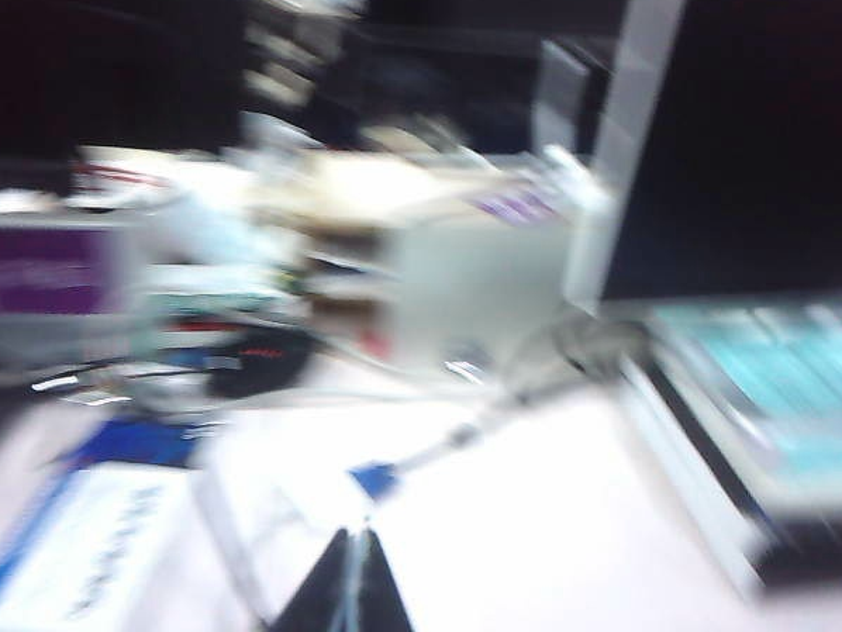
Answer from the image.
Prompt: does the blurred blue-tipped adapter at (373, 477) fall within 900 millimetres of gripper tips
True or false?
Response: true

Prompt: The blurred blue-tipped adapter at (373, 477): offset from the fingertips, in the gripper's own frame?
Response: left: 27 millimetres; down: 277 millimetres; forward: 293 millimetres

